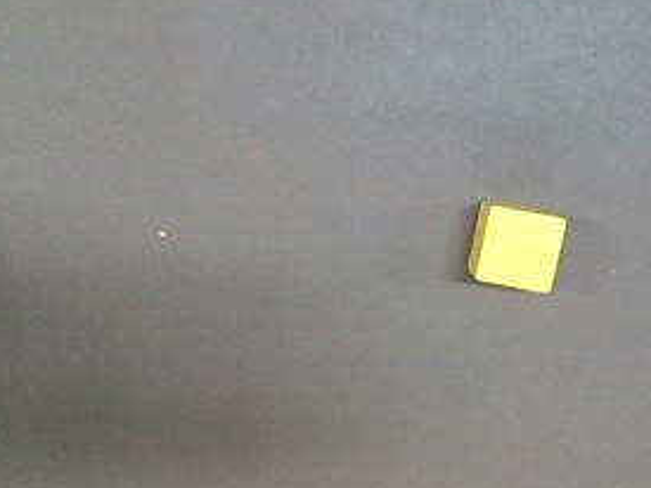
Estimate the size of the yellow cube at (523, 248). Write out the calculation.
True size ≈ 5.6 cm
Edge pixels: (474, 239), (560, 255)
Apparent size = √((560 - 474)² + (255 - 239)²) = 87 px
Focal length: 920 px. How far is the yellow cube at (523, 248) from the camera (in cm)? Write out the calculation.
Depth = focal length · true size / apparent size = 920 · 5.6 / 87 = 59.2 cm
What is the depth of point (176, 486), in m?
0.675
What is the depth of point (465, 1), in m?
0.594
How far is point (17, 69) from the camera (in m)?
0.609
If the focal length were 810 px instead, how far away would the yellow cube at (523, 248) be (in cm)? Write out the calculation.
Depth = focal length · true size / apparent size = 810 · 5.6 / 87 = 52.1 cm
